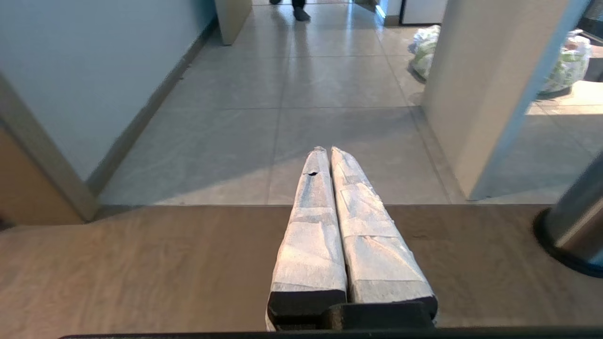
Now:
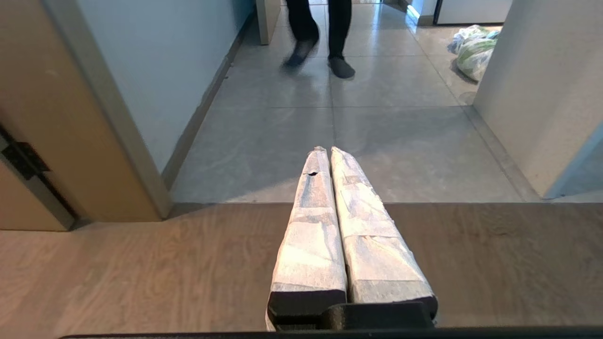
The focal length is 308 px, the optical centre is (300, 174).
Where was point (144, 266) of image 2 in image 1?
[59, 269]
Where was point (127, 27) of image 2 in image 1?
[38, 29]
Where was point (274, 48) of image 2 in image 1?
[236, 48]
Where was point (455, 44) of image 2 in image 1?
[415, 44]
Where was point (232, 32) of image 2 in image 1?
[192, 31]
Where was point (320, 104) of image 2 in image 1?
[268, 105]
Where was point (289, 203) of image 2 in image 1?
[216, 205]
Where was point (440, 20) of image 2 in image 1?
[405, 20]
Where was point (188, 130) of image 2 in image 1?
[127, 132]
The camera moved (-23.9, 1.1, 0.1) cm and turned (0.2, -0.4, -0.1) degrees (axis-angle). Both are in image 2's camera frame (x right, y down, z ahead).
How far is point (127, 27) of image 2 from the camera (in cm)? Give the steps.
Match in image 1: (38, 29)
Lens distortion: small
Without the rotation = (38, 29) rotated by (-0.2, 0.4, 0.1) degrees = (42, 31)
Disparity in x = 42 - 127 = -85 px
Pixels from centre = 42 - 300 = -258 px
Depth = (focal length * move right - pixels from centre * move ahead) / disparity = (308 * (-23.9) - (-258) * 0.1) / (-85) = (-7361.2 - (-25.8)) / (-85) = -7335.4 / (-85) = 86.3 cm
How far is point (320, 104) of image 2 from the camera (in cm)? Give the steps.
Match in image 1: (268, 105)
Lens distortion: small
Without the rotation = (268, 105) rotated by (-0.2, 0.4, 0.1) degrees = (270, 106)
Disparity in x = 270 - 320 = -50 px
Pixels from centre = 270 - 300 = -30 px
Depth = (focal length * move right - pixels from centre * move ahead) / disparity = (308 * (-23.9) - (-30) * 0.1) / (-50) = (-7361.2 - (-3)) / (-50) = -7358.2 / (-50) = 147.2 cm
